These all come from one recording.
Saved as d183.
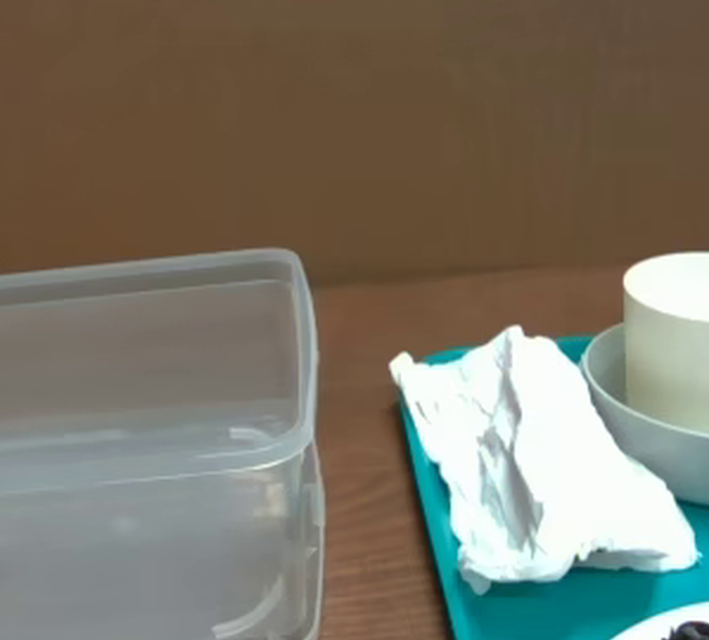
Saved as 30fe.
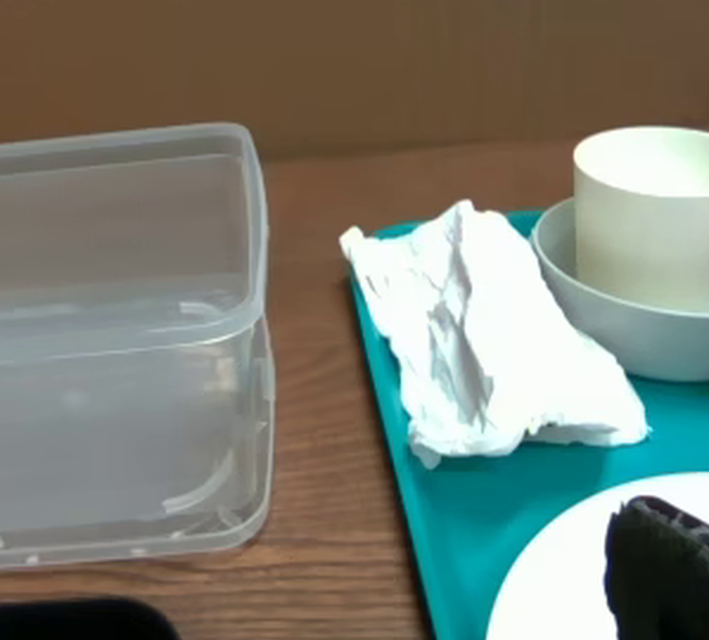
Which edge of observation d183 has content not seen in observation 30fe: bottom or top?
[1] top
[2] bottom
1
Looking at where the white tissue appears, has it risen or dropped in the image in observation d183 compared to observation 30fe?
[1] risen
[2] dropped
2
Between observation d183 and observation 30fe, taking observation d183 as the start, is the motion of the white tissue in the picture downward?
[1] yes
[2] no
2
